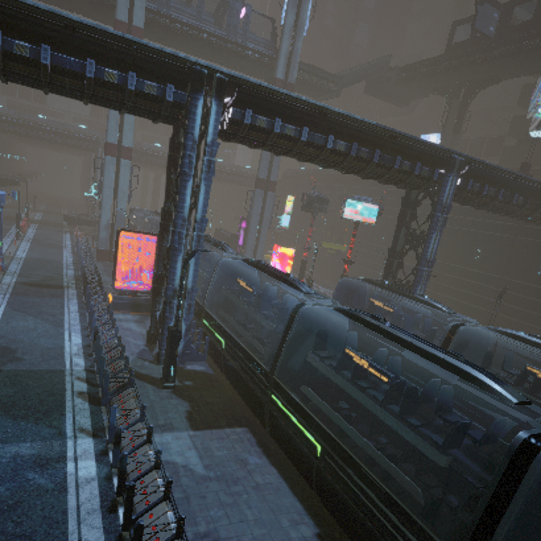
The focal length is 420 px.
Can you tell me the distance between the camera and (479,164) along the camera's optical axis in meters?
24.3

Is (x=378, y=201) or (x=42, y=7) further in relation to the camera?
(x=378, y=201)

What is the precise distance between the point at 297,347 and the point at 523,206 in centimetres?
2012

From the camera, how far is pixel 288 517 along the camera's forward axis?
10.3 meters

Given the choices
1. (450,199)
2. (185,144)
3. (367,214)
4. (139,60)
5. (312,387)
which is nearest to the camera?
(312,387)

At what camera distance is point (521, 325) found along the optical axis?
1231 inches

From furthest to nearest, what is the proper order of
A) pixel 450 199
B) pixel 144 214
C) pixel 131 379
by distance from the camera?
pixel 144 214, pixel 450 199, pixel 131 379

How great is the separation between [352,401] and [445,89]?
140 feet

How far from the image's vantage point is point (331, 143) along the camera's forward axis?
19800 mm

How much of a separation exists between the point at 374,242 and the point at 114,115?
28.6m

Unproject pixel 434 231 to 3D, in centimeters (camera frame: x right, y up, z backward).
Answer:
(908, 200, -2366)

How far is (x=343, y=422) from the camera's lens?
10.8 m

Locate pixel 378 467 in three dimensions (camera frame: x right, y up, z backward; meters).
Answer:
(2.96, -5.44, -10.91)

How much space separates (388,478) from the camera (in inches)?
384

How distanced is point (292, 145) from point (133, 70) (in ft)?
22.5

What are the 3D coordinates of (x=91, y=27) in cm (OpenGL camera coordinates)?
(-580, 776, -1509)

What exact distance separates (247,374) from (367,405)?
6839mm

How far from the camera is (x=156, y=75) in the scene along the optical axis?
16.5 m

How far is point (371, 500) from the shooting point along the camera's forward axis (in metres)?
9.21

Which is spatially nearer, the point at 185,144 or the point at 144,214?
the point at 185,144

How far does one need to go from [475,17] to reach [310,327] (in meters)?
35.3

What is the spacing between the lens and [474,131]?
186ft

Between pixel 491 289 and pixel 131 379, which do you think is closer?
pixel 131 379
